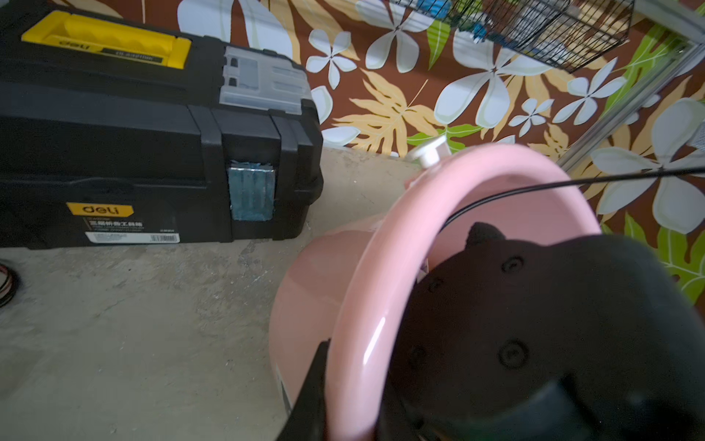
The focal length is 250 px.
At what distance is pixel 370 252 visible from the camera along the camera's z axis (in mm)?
65

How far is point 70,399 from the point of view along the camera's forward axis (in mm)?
215

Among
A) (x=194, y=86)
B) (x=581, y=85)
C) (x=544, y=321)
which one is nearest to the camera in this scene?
(x=544, y=321)

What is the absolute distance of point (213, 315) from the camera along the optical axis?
286 mm

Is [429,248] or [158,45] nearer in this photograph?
[429,248]

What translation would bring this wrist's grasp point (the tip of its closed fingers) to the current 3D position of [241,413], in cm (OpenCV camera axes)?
(-10.6, 12.9, 14.6)

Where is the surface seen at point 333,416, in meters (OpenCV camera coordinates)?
(-0.004, 0.046, 0.061)

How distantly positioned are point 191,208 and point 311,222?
17.9cm

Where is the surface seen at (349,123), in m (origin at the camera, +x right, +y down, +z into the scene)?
(-0.001, -0.203, 0.573)

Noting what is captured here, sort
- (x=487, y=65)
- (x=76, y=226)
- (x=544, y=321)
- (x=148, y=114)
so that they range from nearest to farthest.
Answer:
(x=544, y=321) → (x=148, y=114) → (x=76, y=226) → (x=487, y=65)

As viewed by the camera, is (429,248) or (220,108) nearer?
(429,248)

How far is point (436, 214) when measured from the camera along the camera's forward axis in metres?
0.07

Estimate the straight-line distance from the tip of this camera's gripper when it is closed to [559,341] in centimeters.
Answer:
6.6

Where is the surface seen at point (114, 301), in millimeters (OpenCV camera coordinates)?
(-256, 85, 267)

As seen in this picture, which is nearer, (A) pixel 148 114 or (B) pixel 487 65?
(A) pixel 148 114

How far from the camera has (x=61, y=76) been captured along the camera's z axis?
0.20 meters

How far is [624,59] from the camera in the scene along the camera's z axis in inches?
21.11

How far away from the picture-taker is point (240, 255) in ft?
1.11

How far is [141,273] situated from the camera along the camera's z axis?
29.1 cm

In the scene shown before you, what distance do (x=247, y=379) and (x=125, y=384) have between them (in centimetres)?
10.8

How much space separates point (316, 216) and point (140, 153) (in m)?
0.25

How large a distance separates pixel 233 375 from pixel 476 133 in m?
0.68

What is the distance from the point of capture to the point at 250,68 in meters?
0.29

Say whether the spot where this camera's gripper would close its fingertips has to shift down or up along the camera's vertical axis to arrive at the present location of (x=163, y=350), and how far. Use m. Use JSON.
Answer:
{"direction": "down", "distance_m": 0.078}

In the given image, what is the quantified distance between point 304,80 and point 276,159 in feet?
0.38

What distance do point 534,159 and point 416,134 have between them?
54.3 centimetres

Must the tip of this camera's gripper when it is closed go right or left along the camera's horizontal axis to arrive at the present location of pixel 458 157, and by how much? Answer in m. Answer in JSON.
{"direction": "right", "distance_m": 0.035}
